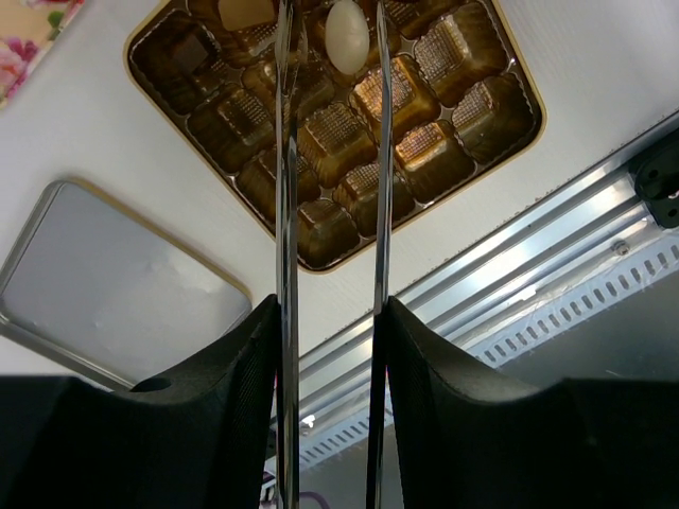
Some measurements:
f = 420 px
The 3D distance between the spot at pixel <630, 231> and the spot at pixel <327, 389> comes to twelve inches.
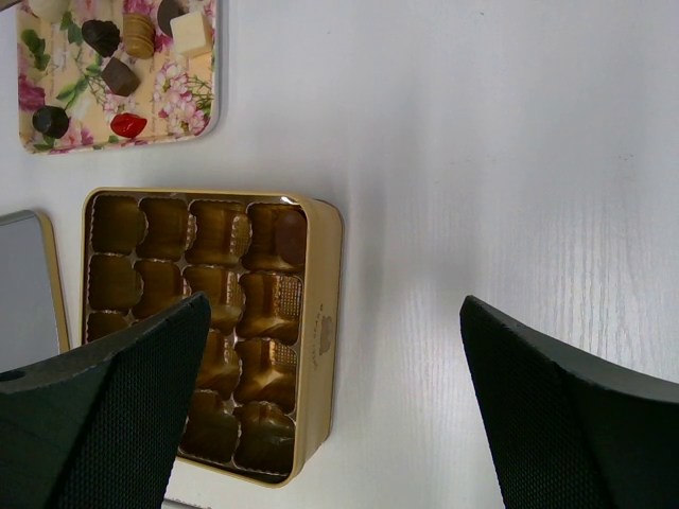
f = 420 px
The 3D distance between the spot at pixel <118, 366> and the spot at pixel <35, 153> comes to fifteen inches.
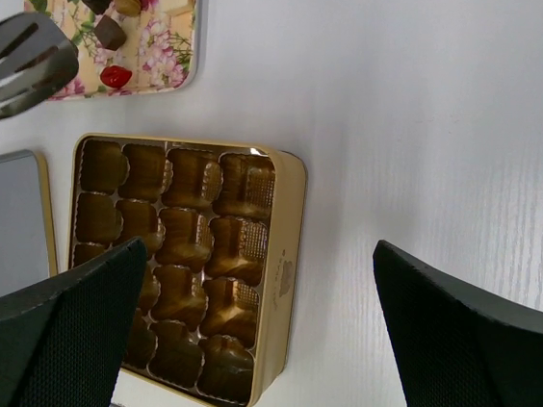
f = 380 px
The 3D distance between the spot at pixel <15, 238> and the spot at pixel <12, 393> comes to seventeen inches.
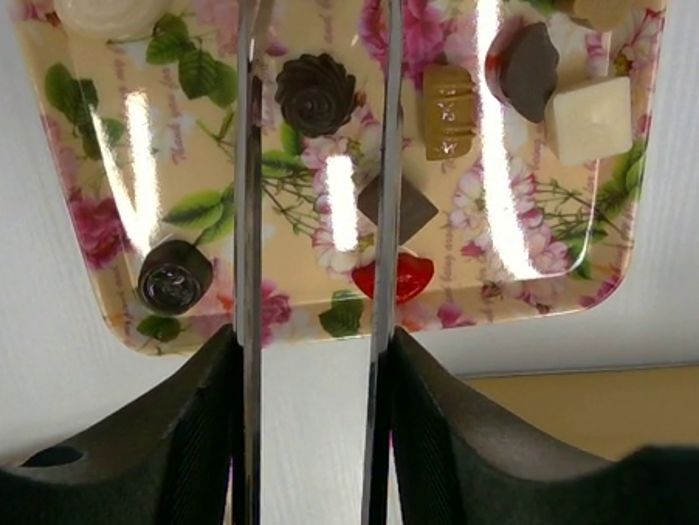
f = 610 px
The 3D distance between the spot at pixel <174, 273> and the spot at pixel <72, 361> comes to three inches.
